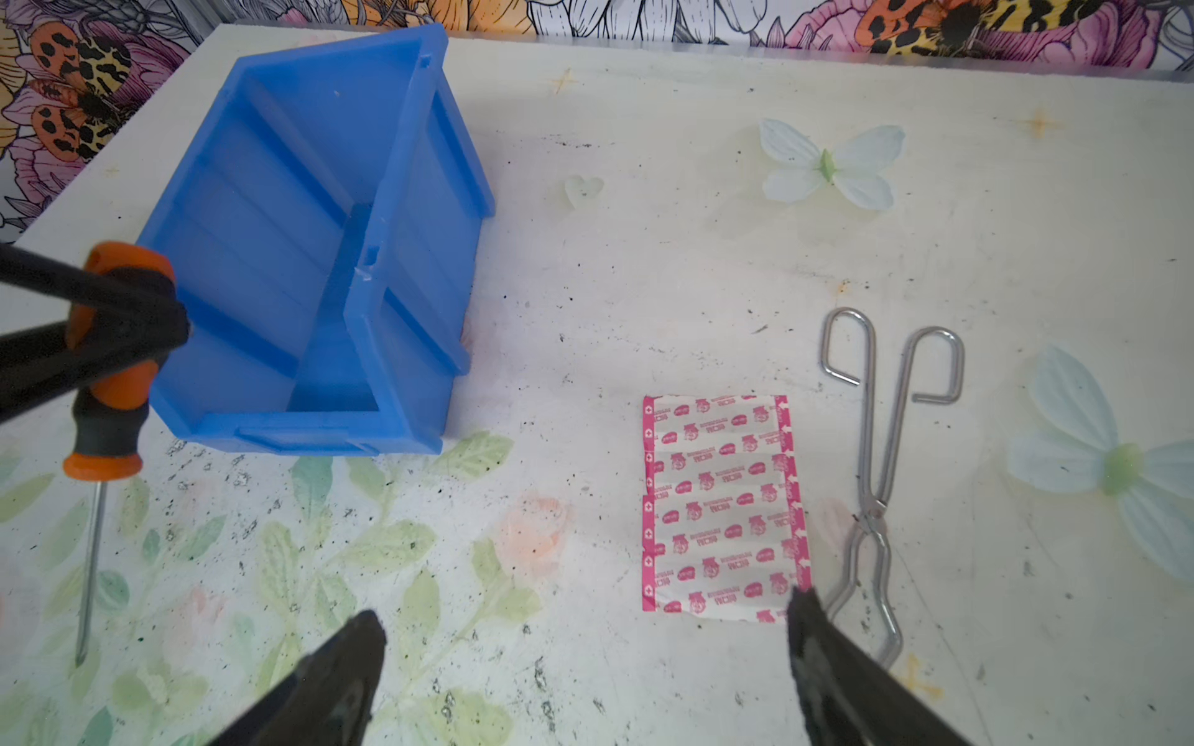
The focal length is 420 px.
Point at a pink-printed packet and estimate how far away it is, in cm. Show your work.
Location: (723, 514)
Opposite edges: (642, 509), (801, 509)
Size in pixels = 801 - 642 = 159 px
Actual size ~ 8.7 cm
Depth = focal length * actual size / size in pixels = 420 * 8.7 / 159 = 23.0 cm
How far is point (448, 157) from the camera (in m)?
0.286
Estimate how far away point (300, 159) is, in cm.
32.4
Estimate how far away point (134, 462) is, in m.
0.161
